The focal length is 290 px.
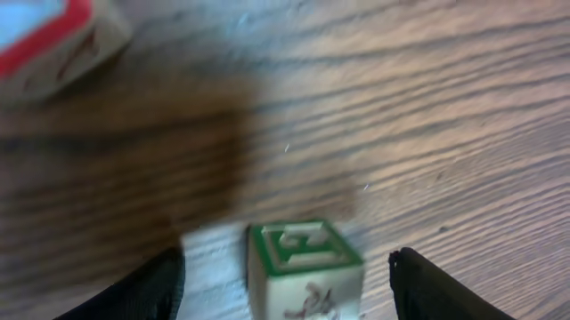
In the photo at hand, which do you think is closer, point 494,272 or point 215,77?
point 215,77

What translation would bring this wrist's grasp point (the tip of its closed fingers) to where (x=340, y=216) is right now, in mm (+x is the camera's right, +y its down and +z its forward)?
(22, -12, 16)

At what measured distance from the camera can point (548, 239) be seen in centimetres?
15.2

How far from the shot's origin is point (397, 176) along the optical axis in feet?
0.37

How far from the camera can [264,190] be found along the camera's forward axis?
9.9 centimetres

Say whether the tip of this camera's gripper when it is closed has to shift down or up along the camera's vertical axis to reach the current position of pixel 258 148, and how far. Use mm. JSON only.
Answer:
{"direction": "up", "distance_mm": 38}

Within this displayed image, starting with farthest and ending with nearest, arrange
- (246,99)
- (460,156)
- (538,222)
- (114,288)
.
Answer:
(538,222) > (460,156) > (246,99) > (114,288)

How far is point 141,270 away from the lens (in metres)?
0.07

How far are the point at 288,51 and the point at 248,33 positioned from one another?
0.043ft

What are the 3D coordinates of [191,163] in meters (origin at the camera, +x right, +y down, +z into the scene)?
(-0.029, 0.001, 0.090)

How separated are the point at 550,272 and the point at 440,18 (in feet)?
0.52

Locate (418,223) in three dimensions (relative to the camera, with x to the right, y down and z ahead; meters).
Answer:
(0.056, 0.027, 0.123)

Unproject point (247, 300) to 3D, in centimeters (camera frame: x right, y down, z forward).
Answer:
(-1.5, 5.3, 11.0)

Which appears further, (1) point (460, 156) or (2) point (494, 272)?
(2) point (494, 272)

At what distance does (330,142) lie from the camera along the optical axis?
0.10 meters

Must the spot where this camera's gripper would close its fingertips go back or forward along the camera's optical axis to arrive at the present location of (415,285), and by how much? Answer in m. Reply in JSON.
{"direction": "back", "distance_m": 0.017}

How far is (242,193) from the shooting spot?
0.10 m

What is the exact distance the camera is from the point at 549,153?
0.438 feet

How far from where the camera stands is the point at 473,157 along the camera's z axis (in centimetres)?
12.1

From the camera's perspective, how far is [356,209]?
0.11m

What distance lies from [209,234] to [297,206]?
3.2 cm

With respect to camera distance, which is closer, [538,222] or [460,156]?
[460,156]

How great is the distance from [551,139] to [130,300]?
0.17 metres

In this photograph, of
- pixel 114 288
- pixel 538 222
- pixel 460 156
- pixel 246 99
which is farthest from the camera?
pixel 538 222

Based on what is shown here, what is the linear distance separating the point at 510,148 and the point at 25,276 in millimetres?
186

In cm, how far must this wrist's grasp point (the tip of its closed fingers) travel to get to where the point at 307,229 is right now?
1.4

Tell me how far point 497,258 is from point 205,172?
0.491 ft
